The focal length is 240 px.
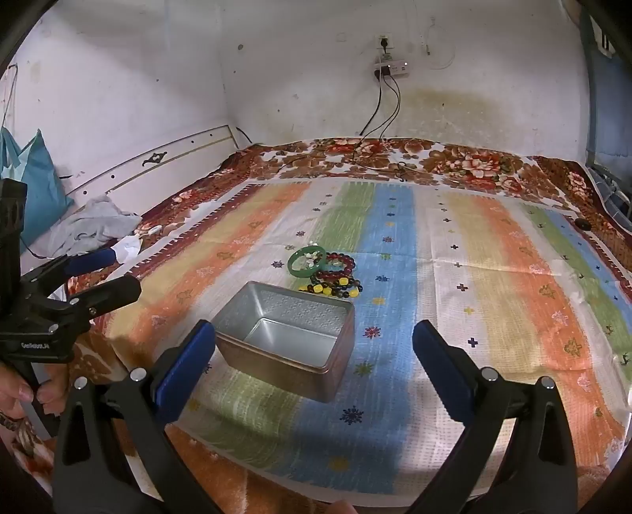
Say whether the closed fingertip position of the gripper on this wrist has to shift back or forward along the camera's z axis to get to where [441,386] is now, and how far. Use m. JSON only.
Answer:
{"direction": "back", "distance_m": 0.054}

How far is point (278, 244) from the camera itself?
507 mm

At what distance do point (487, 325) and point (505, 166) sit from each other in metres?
0.868

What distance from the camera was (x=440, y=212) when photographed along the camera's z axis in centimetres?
55.5

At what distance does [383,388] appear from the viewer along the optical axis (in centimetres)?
22.6

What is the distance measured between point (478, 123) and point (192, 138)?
145.5 centimetres

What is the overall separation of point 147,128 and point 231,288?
100.8 cm

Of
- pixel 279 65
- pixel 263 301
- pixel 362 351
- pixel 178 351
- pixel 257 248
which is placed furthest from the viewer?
pixel 279 65

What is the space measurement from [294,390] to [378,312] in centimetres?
15.9

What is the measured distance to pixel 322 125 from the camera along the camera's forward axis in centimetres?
117.0

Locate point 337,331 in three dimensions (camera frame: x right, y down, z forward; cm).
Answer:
(2.7, 9.1, 28.6)

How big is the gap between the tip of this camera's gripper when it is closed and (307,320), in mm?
174

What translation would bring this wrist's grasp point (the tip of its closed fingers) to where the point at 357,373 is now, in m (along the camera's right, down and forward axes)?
(0.046, 0.095, 0.118)

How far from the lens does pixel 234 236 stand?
1.831ft

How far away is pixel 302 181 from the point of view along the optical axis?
85.2 cm

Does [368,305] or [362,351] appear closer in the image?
[362,351]

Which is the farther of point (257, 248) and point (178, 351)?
point (257, 248)

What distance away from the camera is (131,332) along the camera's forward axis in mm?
306

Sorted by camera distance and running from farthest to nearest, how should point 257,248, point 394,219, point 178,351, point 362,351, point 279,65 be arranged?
point 279,65
point 394,219
point 257,248
point 362,351
point 178,351

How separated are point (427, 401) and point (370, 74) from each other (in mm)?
1262

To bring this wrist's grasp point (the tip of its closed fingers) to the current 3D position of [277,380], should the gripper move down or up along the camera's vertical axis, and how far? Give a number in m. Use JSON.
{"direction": "down", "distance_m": 0.097}

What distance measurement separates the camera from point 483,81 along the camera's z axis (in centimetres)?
70.0

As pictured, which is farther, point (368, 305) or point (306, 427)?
point (368, 305)

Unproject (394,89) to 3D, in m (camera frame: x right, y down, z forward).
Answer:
(0.375, -0.800, 0.917)

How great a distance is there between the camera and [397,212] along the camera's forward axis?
570mm

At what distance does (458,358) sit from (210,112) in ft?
5.032

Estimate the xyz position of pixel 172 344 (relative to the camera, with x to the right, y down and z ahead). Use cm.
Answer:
(-20.9, 12.8, 29.1)
